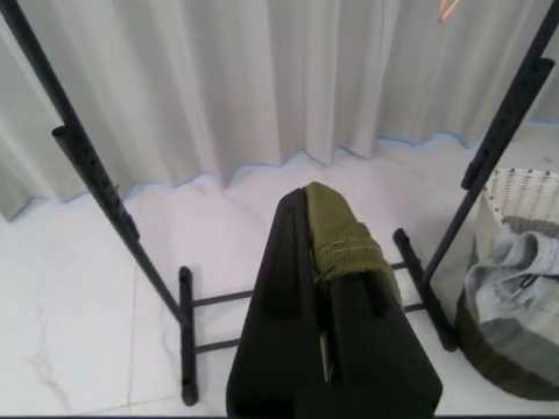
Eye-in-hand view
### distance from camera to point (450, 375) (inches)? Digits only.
39.0

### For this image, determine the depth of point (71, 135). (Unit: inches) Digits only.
21.2

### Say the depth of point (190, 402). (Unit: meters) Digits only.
0.948

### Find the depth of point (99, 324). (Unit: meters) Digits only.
1.111

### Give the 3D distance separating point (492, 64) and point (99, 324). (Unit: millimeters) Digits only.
1527

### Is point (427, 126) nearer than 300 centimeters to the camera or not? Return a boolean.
True

